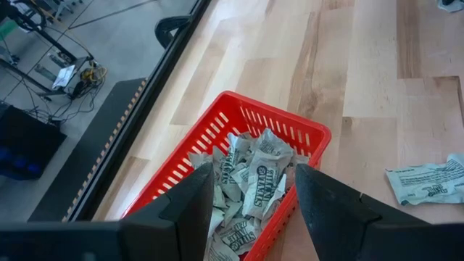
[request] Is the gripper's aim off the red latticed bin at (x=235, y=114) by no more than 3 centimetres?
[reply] Yes
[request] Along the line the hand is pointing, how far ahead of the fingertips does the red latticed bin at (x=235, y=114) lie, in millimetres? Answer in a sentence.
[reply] In the pointing direction, the distance still to close between the jaws and the red latticed bin at (x=235, y=114) is 130 millimetres.
